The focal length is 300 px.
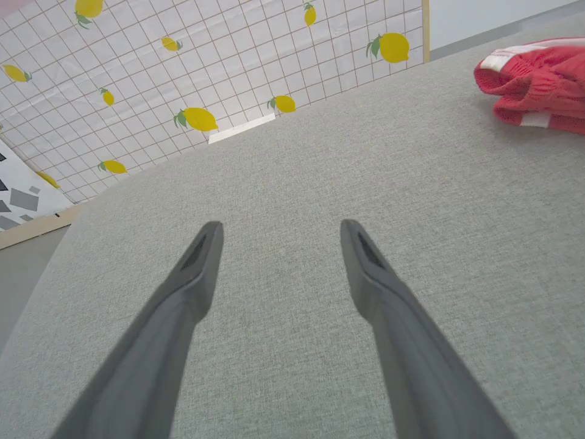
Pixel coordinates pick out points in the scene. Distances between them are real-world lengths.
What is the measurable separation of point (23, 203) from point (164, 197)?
3.496ft

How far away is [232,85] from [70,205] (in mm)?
768

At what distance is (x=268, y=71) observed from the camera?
32.39 inches

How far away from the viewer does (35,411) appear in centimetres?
21.1

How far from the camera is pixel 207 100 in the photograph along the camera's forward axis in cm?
85.1

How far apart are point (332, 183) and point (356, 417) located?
174mm

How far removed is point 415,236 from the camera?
20.8 cm

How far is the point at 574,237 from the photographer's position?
17.9cm

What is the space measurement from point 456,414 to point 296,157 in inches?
10.87

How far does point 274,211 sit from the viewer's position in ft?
0.87

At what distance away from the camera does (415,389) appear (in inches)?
2.35

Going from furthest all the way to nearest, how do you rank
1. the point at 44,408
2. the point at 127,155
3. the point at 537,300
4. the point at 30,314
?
the point at 127,155 > the point at 30,314 > the point at 44,408 > the point at 537,300

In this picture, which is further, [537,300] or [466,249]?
[466,249]

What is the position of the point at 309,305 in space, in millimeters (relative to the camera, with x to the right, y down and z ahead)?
(11, 56, 199)

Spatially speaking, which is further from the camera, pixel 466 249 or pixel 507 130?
pixel 507 130

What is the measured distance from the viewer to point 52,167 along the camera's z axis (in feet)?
3.01

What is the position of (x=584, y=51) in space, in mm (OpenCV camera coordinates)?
(200, -115, 201)
